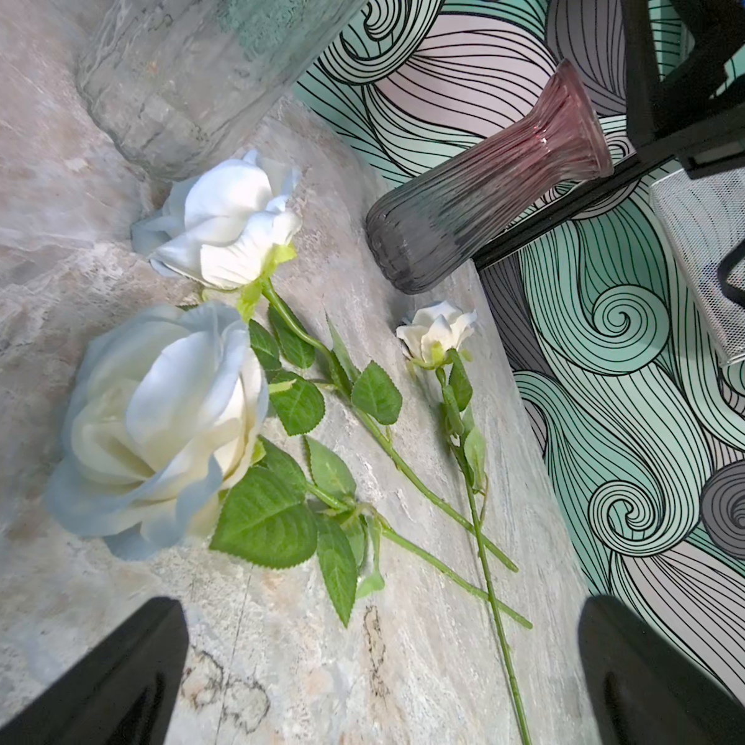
does the gripper need to shift right to line up with the white rose at <172, 392>
A: No
B: Yes
A
To have my jaws aim straight at the white rose at <172, 392>, which way in my camera view: up or down?
A: up
B: down
A
In order to align with the purple vase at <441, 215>, should the arm translate left or right?
A: left
B: right
B
Along the gripper's pointing direction, would the purple vase lie beyond a 7.1 inches advance?
A: No
B: Yes
B
i need the depth for the white rose at <172, 392>
A: 8.6 inches
B: 5.1 inches
B
What vertical jog, in the gripper's frame, puts the fingertips in line with the purple vase?
A: down 1.5 inches
B: up 1.5 inches
B
